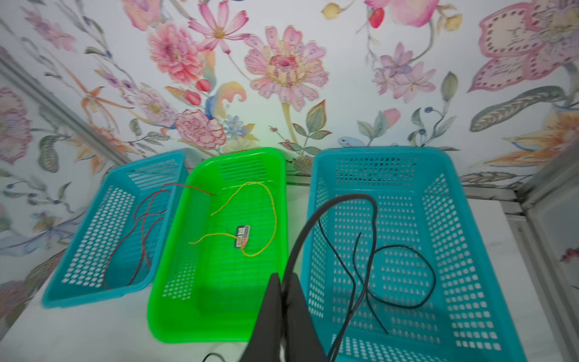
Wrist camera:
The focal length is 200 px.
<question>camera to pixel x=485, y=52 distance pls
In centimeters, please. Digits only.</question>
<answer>28.1</answer>
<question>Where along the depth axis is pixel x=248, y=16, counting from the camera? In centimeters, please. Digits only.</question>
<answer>31.0</answer>
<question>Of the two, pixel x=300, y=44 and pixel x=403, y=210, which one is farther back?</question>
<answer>pixel x=403, y=210</answer>
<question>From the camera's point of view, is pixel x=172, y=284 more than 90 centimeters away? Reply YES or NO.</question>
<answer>NO</answer>
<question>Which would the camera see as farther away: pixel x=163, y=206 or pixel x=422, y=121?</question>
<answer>pixel x=163, y=206</answer>
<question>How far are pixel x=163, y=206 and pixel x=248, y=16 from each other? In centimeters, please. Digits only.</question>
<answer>54.7</answer>
